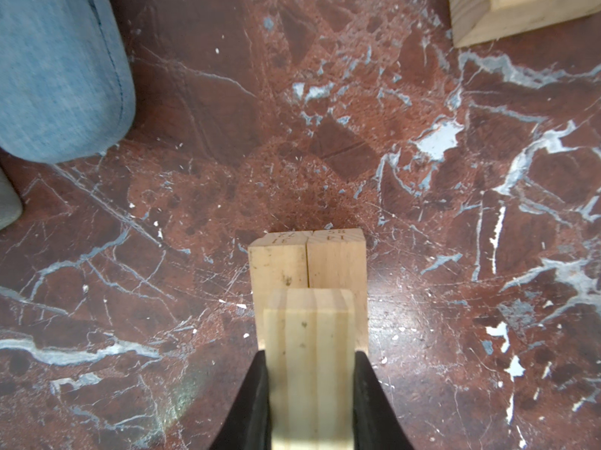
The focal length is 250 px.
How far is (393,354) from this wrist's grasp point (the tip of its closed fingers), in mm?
67

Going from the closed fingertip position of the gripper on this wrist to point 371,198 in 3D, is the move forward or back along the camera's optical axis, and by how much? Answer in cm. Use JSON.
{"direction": "forward", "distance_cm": 3.2}

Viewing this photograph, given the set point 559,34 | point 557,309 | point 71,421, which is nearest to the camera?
point 559,34

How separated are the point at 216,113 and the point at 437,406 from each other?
0.638 ft

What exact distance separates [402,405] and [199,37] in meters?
0.213

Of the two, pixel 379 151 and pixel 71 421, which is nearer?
pixel 379 151

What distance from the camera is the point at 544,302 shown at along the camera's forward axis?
4.83 inches

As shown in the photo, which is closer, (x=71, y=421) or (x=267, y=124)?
(x=267, y=124)

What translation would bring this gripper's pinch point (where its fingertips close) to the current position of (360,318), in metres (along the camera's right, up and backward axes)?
(0.019, 0.013, -0.014)

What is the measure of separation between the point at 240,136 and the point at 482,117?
0.384 ft

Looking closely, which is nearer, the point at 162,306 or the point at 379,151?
the point at 379,151

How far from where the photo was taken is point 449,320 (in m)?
0.132

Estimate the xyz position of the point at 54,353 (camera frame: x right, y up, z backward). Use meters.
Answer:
(-0.154, -0.076, -0.172)

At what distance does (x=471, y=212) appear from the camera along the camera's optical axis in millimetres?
120

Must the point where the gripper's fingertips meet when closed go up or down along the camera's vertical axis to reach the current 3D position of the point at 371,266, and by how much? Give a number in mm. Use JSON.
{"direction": "up", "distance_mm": 30}

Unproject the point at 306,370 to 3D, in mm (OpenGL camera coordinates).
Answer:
(2, -43, -81)

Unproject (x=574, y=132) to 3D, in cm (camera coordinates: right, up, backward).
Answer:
(12.7, 4.0, -10.8)

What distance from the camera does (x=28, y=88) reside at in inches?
4.09

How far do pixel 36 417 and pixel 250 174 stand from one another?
21.5cm

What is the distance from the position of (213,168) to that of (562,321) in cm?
19.8

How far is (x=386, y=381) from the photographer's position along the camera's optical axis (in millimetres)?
143

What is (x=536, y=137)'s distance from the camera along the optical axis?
110 mm

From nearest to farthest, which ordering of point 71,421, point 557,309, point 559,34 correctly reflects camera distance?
1. point 559,34
2. point 557,309
3. point 71,421

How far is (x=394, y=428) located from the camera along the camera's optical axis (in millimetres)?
60

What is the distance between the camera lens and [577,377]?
12.7cm

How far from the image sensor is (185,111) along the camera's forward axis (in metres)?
0.132

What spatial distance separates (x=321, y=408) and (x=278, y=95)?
12.4 cm
